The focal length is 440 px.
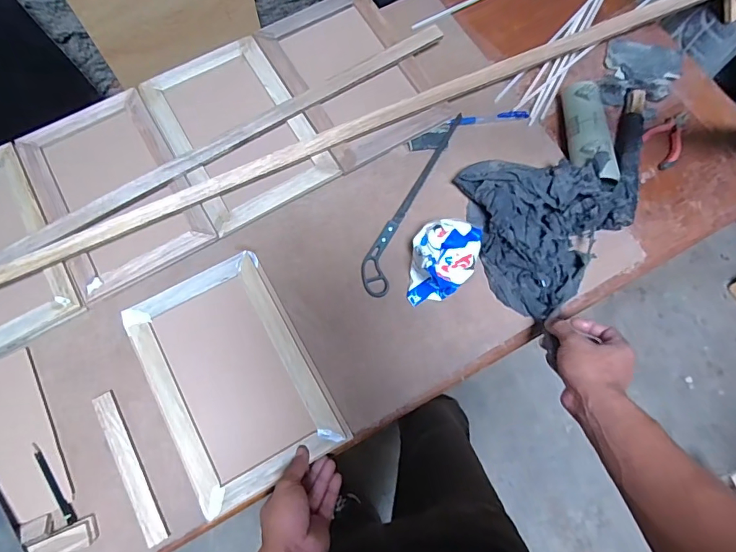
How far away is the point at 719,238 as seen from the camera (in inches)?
62.25

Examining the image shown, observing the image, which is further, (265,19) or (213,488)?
(265,19)

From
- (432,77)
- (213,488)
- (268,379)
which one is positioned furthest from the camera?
(432,77)

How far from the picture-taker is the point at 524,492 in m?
1.31

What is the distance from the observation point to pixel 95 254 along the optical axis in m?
0.60

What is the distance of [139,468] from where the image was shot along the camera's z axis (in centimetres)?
54.5

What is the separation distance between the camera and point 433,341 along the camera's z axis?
2.089ft

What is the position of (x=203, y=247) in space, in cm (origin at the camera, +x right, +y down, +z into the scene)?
(-24.0, -4.2, 62.2)

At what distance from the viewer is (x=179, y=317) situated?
61.1 cm

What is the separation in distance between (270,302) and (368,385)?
17.9cm

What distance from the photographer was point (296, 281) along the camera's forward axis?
63.7cm

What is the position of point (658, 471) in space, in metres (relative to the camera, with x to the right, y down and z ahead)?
(0.250, 0.171, 0.416)

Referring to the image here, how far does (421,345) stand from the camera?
63.6 cm

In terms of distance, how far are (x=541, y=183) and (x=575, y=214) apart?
6.4 cm

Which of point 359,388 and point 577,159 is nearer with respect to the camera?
point 359,388

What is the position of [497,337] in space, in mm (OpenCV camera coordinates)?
(179, 87, 648)

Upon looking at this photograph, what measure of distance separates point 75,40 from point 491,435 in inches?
56.49

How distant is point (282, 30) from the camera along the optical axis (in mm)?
753

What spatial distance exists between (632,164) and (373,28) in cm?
46.7

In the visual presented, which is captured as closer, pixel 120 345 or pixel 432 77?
pixel 120 345

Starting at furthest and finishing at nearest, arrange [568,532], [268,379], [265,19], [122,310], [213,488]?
[568,532] > [265,19] > [268,379] > [122,310] > [213,488]

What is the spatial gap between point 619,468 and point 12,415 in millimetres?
711
